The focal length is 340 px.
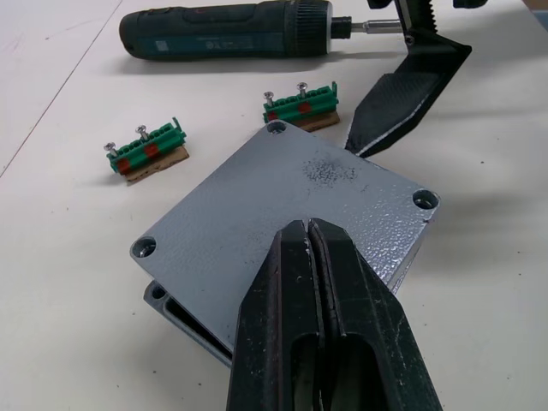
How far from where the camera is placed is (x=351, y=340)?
0.188 ft

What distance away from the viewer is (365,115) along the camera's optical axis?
0.144 metres

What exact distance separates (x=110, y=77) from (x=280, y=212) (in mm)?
255

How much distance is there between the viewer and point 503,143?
190 mm

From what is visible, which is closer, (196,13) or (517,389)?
(517,389)

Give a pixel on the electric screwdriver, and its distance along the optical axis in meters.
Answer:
(224, 31), 0.240 meters

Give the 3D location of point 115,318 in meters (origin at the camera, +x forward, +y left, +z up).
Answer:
(0.159, 0.075, -0.054)

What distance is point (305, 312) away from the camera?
61 millimetres

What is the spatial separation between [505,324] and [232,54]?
0.785ft

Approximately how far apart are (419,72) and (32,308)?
0.213 metres

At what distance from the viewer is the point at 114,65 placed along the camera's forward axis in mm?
302

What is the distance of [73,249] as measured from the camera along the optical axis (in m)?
0.186

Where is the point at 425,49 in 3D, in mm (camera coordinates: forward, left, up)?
(141, -64, 66)

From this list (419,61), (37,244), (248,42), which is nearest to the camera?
(419,61)

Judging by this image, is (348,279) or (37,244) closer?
(348,279)

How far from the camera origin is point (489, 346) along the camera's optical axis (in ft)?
0.430

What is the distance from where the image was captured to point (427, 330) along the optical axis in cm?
13.8

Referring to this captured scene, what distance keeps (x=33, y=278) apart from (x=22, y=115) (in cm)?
17.0
